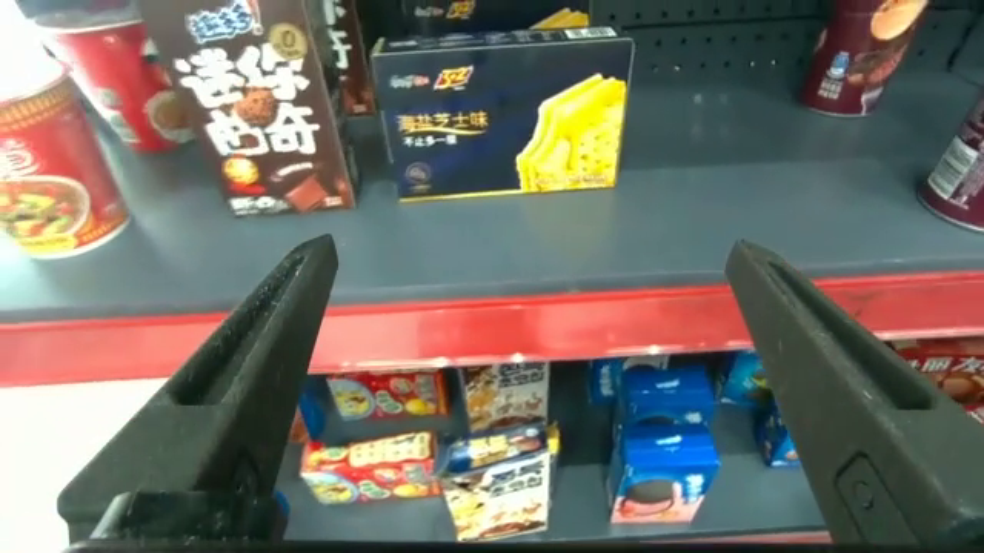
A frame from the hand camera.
### Based on the photo, is the navy cracker box seen at 503,100 too wide to grip with fingers that open to 18 cm?
1) Yes
2) No
2)

### vertically in the picture, does the red shelf lip go down or up to reach the navy cracker box seen at 503,100?
1) up
2) down
1)

